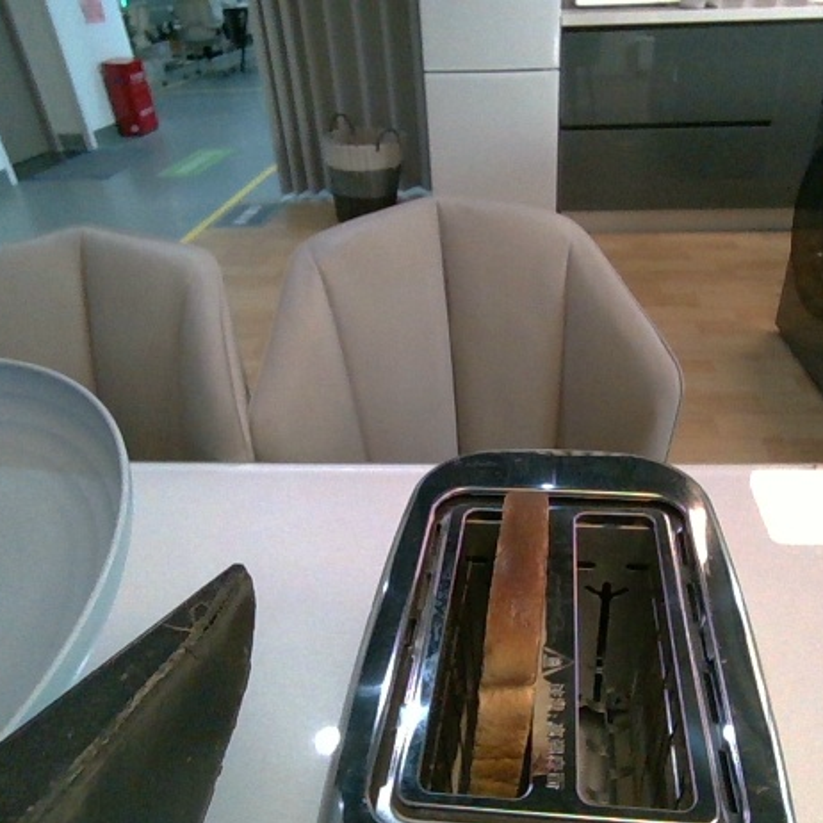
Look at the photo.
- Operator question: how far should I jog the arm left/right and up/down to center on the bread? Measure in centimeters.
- Getting the TCP in line with the bread takes 0.0 centimeters to the left and 11.0 centimeters down.
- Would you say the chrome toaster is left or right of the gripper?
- Compared with the jaws, the chrome toaster is off to the right.
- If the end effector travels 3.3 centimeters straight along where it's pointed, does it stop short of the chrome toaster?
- yes
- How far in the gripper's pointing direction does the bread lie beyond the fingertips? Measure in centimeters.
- Projected onto the approach axis, the distance from the fingertips to the bread comes to 9.6 centimeters.
